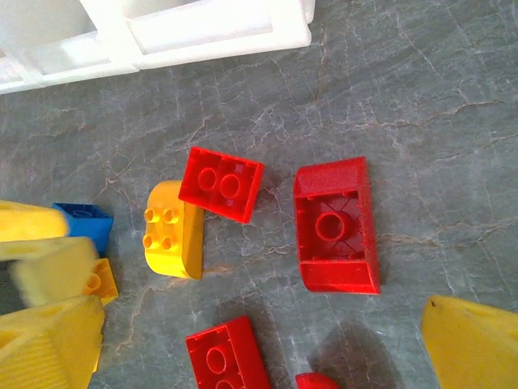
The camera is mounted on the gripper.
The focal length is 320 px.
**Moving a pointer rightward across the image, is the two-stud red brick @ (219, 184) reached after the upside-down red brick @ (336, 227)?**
no

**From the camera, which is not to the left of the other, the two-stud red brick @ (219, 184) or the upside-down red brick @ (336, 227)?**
the upside-down red brick

